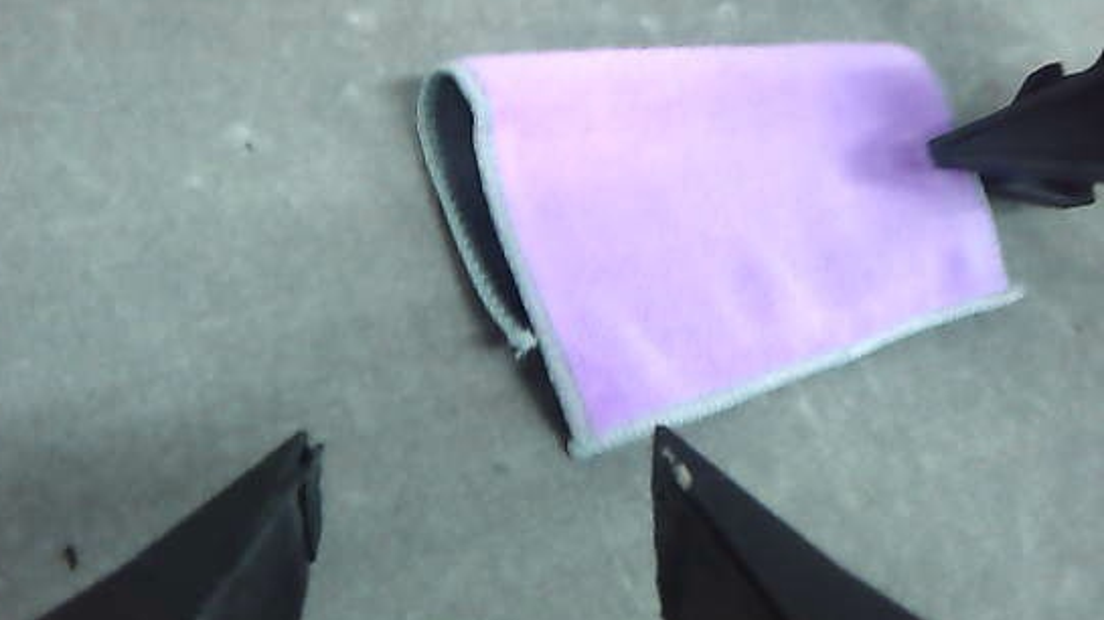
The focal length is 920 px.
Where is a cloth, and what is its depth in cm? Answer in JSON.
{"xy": [705, 225], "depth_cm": 33.4}
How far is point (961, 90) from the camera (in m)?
0.456
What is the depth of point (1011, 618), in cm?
31.4
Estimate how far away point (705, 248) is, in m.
0.330
